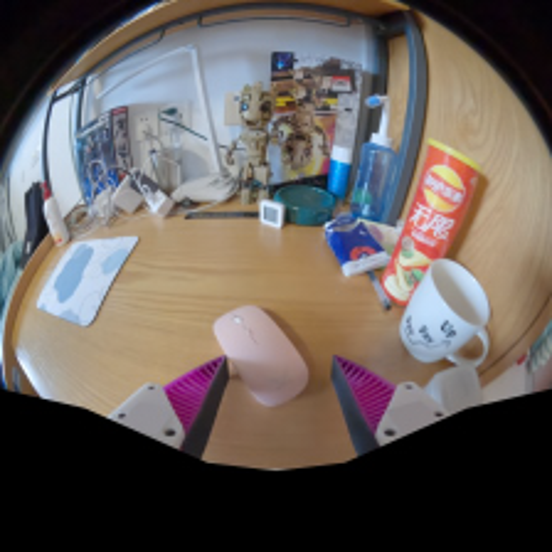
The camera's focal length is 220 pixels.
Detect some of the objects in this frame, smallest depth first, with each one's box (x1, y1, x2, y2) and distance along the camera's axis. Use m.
- white mug: [399, 259, 490, 367]; 0.145 m
- red chip canister: [382, 140, 481, 306]; 0.166 m
- pink computer mouse: [214, 306, 308, 407]; 0.187 m
- pen: [367, 271, 392, 310]; 0.259 m
- robot figurine: [227, 81, 274, 187]; 0.284 m
- blue plastic packet: [325, 214, 389, 276]; 0.317 m
- blue pump bottle: [350, 96, 397, 222]; 0.358 m
- small white digital clock: [259, 200, 286, 227]; 0.366 m
- green round bowl: [274, 185, 335, 227]; 0.388 m

